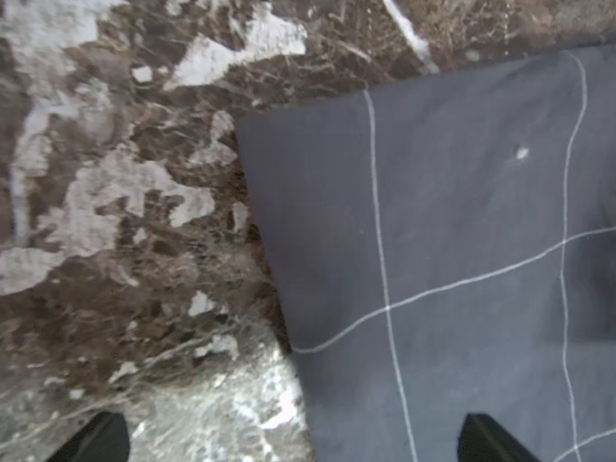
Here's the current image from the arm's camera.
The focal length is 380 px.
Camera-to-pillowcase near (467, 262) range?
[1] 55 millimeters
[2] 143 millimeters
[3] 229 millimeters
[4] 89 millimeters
2
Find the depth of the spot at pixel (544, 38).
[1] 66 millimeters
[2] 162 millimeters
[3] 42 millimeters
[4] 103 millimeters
2
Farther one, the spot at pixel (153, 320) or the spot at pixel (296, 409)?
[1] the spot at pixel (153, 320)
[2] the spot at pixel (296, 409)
2
